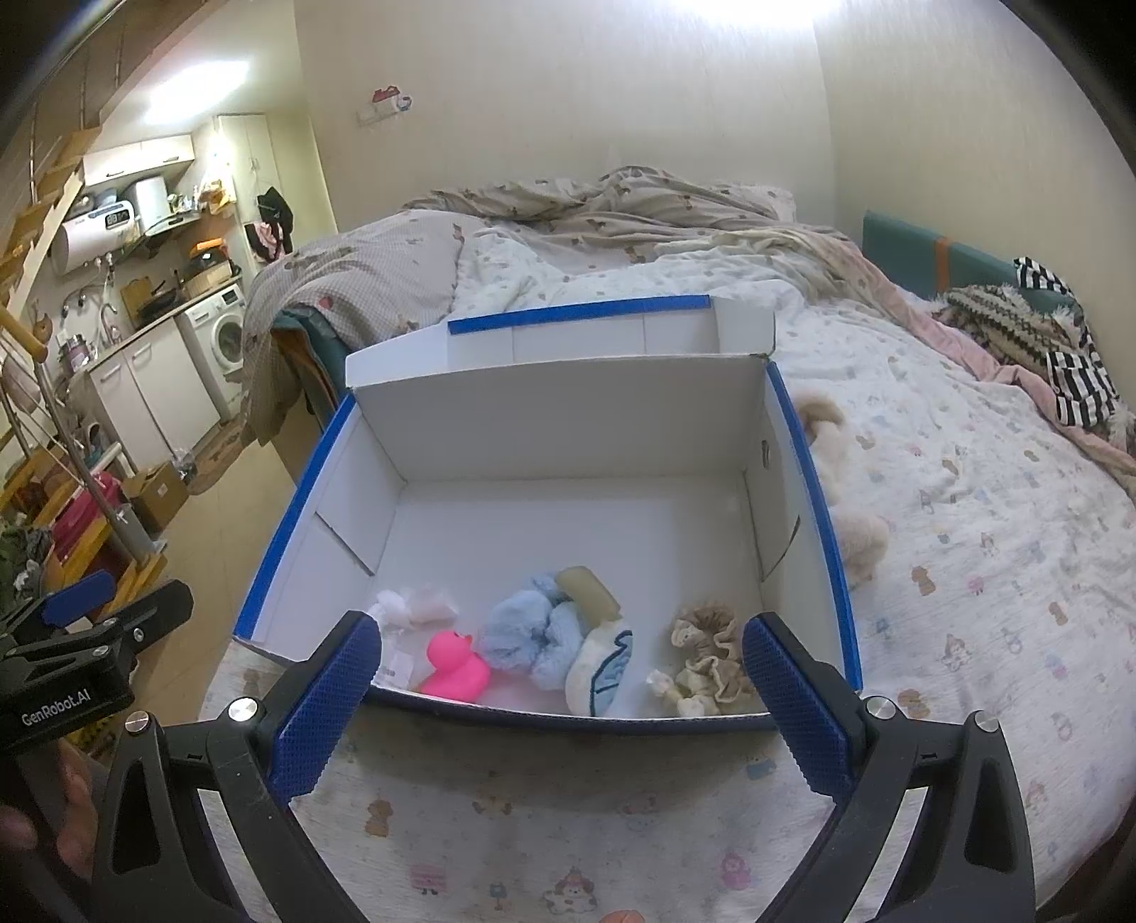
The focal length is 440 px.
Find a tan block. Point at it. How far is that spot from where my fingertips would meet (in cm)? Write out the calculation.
Where the fingertips would meet: at (569, 613), depth ≈ 12.9 cm
Tan block: at (588, 592), depth ≈ 26.8 cm
Ahead = object depth - fingertip depth = 26.8 - 12.9 = 13.9 cm
Right of the fingertips ≈ 1.3 cm
Down from the fingertips ≈ 2.6 cm
Distance = sqrt(ahead^2 + right^2 + down^2) = sqrt(13.9^2 + 1.3^2 + 2.6^2) = 14.2 cm
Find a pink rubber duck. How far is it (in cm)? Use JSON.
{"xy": [454, 663], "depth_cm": 25.0}
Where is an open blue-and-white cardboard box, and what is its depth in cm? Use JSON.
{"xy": [568, 397], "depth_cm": 32.5}
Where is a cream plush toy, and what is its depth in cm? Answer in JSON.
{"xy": [849, 511], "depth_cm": 28.5}
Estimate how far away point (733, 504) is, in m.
0.34
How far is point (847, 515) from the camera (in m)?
0.28
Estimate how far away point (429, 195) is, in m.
1.30
